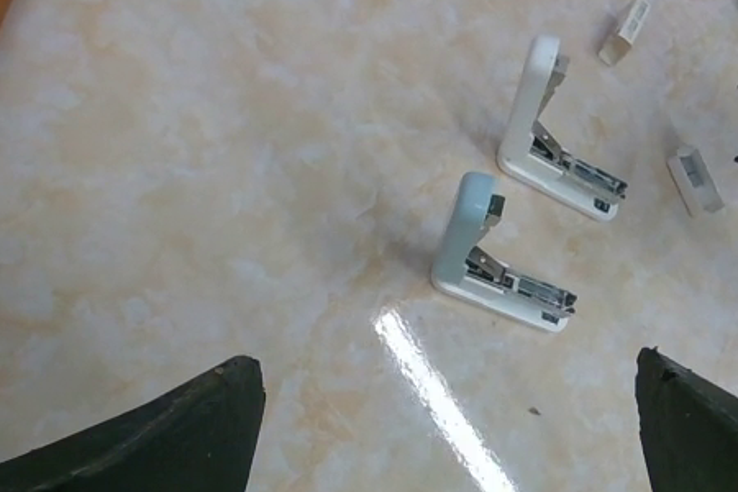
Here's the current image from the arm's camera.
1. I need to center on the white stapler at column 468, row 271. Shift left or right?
right
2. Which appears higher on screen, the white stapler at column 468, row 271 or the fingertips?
the white stapler at column 468, row 271
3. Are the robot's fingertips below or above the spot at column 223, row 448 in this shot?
above
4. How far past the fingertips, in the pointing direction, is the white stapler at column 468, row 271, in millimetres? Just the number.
189
